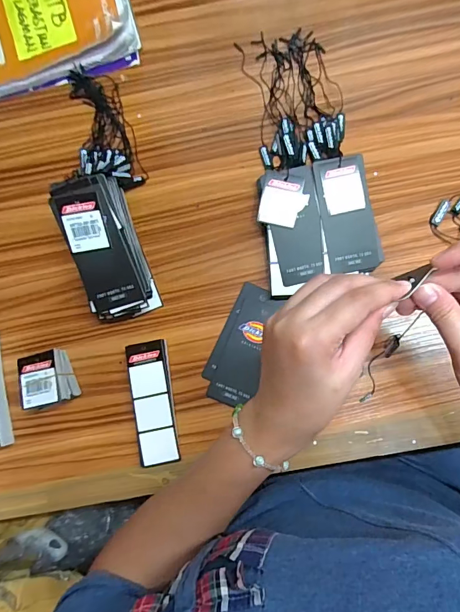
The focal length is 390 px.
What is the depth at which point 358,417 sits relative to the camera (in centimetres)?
35.4

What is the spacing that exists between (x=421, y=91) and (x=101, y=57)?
36.0 cm

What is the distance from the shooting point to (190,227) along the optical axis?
17.13 inches

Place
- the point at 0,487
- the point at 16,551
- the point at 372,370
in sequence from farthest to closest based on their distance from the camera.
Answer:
the point at 16,551, the point at 0,487, the point at 372,370

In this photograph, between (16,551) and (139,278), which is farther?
(16,551)

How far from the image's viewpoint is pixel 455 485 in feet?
1.329

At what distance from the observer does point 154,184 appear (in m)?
0.455

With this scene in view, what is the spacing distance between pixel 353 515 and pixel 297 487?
3.09 inches

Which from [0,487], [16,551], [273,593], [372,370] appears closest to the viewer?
[273,593]

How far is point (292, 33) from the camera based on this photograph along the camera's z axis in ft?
1.528

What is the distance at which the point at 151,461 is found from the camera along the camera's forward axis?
37.1 cm

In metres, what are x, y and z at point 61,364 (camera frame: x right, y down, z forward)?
(-0.162, 0.062, 0.402)

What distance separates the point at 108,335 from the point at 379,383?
0.281 m

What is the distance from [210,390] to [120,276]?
0.149 meters

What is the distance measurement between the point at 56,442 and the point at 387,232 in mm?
403

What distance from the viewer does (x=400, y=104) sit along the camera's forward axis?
1.403 ft

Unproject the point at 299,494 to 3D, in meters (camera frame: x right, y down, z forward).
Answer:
(0.070, 0.188, 0.356)

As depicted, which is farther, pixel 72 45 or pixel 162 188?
pixel 72 45

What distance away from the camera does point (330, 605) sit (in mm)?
187

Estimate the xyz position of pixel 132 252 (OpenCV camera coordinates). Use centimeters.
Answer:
(-9.1, -4.9, 40.2)

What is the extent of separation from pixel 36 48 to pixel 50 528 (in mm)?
579

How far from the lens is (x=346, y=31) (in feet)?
1.496
